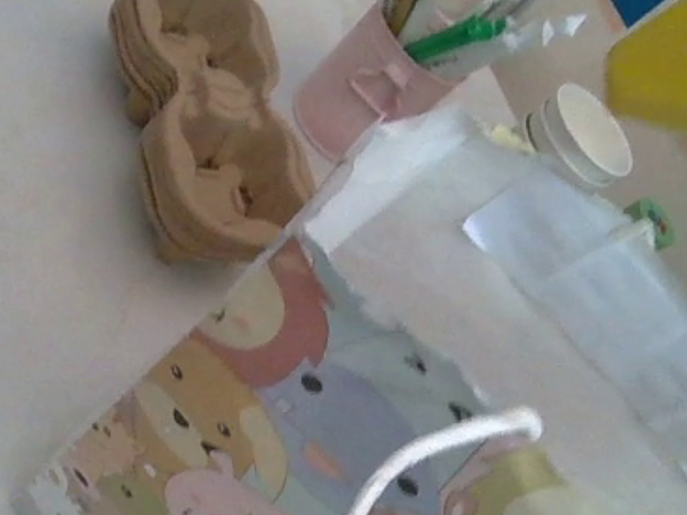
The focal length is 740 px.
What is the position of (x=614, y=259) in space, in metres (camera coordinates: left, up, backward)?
(-0.091, -0.001, -0.261)

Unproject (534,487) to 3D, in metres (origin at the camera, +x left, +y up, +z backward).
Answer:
(-0.043, -0.053, -0.171)

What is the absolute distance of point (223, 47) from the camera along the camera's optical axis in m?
0.525

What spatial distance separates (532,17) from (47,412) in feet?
2.581

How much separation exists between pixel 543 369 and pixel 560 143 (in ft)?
1.178

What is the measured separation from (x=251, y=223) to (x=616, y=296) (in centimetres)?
22.4

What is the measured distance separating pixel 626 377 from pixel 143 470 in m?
0.179

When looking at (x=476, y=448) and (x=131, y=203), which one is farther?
(x=131, y=203)

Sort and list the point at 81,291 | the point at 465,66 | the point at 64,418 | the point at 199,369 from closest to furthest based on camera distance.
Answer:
the point at 199,369, the point at 64,418, the point at 81,291, the point at 465,66

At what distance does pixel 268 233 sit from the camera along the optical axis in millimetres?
435

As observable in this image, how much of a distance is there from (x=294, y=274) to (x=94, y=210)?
0.310 meters

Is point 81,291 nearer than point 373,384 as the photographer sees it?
No

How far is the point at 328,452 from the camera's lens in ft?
0.642

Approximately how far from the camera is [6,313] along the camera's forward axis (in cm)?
38.1

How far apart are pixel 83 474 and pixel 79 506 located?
0.076 feet

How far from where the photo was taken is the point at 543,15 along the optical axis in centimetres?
93.6

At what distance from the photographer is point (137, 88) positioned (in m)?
0.462

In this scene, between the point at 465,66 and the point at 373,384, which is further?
the point at 465,66

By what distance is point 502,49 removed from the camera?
505 mm

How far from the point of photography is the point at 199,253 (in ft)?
1.392

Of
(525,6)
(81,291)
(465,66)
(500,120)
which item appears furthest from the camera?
(525,6)

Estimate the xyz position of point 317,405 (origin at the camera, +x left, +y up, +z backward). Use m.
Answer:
(0.007, -0.039, -0.190)

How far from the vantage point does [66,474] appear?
0.285m
